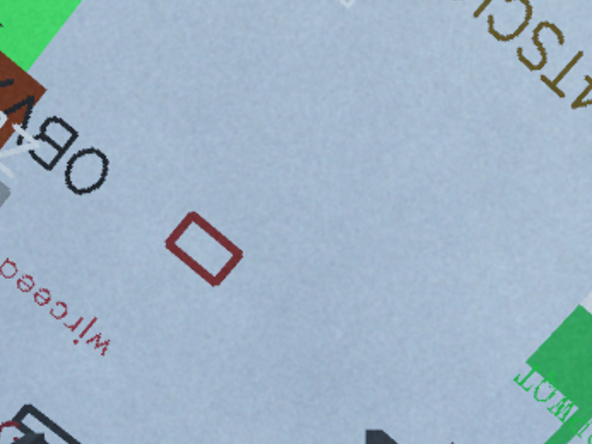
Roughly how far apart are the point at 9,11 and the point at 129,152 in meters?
0.05

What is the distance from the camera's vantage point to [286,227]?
0.19 meters

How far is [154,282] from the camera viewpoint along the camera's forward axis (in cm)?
18.9

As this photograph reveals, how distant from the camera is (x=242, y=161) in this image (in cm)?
18.9

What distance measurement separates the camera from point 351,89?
190mm

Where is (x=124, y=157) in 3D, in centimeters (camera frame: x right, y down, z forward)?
(-4.5, -1.7, 18.6)

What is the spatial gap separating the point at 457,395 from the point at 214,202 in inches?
3.35

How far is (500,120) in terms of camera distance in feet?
0.64

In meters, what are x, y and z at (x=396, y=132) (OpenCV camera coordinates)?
(0.026, -0.023, 0.192)

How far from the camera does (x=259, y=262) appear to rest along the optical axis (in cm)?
19.1

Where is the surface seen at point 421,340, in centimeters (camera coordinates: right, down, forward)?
(3.4, 3.3, 19.6)

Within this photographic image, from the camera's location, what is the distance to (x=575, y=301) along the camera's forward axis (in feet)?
0.65

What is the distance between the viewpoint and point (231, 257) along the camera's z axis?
190 millimetres

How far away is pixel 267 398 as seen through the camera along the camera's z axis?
19.4 centimetres

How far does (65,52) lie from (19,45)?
0.039ft
